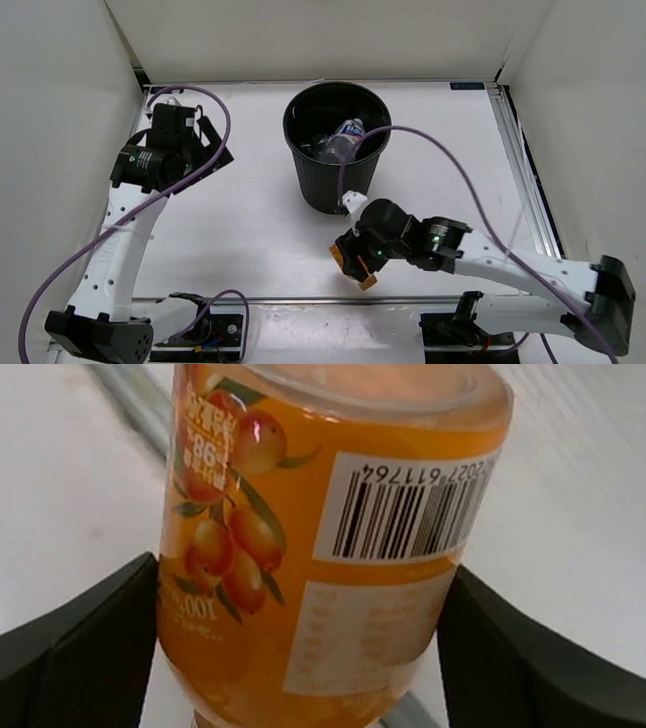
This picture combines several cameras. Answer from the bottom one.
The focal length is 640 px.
[request] What's the fingertip-to-target distance if the target is the short orange bottle seen at x=327, y=538, in inches? Answer in JSON.
[reply] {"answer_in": 1.8}
